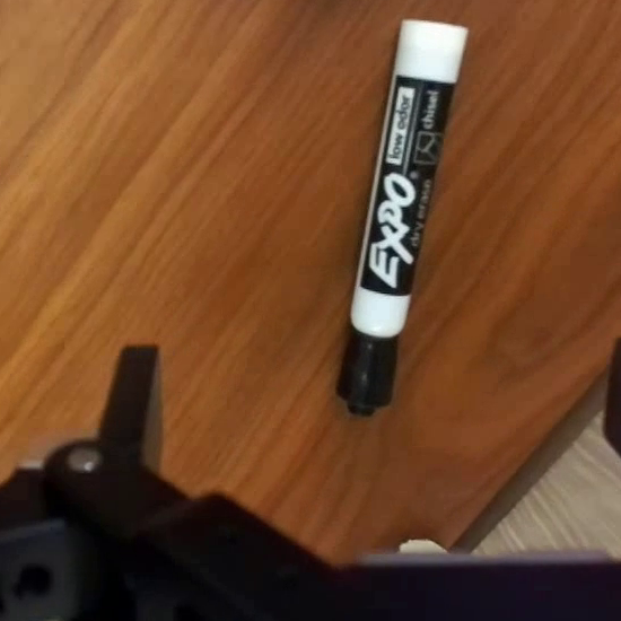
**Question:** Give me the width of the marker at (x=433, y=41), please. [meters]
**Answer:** Around 0.016 m.

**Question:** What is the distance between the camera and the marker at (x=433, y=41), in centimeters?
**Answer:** Around 22.9 cm.

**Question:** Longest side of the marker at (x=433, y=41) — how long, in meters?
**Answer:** Around 0.118 m.

